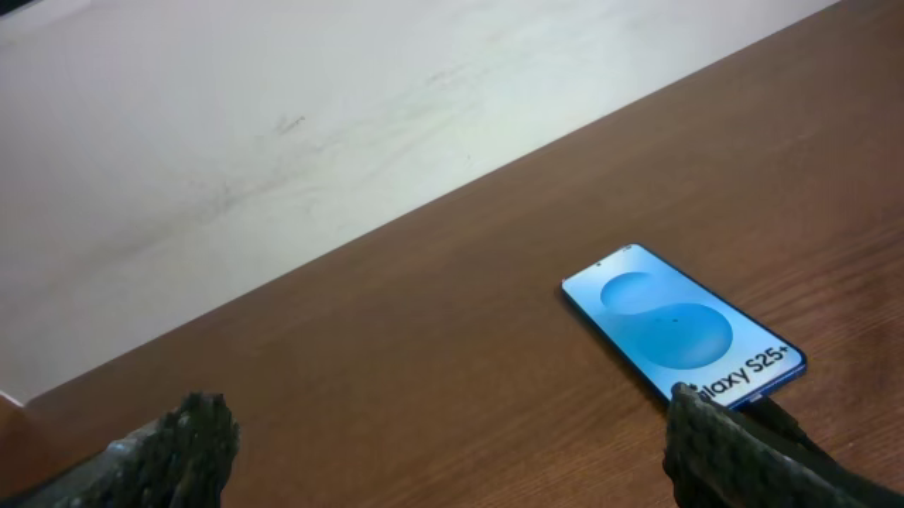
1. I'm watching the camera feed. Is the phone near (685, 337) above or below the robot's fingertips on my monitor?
above
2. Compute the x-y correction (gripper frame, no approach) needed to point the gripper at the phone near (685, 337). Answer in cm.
right 14.6 cm, down 9.9 cm
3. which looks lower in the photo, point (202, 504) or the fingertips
point (202, 504)
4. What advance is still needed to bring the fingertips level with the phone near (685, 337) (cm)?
16.3 cm
